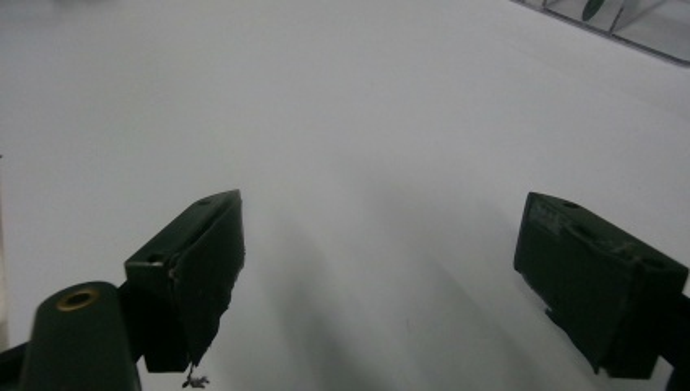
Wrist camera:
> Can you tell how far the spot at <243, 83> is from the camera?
Roughly 21 cm.
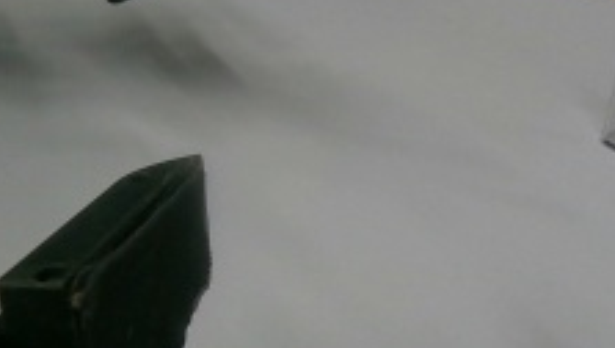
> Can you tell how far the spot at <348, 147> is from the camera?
Roughly 30 cm.
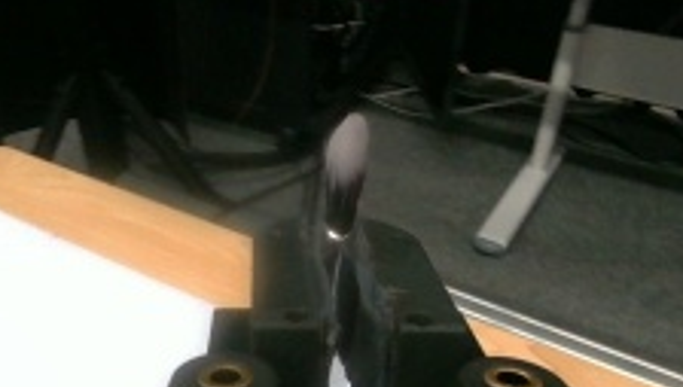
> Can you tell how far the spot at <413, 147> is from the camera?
Roughly 196 cm.
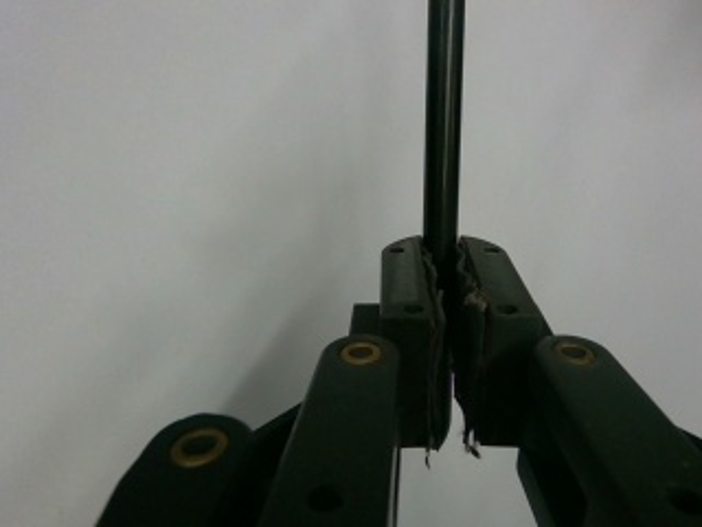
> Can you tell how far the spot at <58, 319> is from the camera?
Roughly 18 cm.
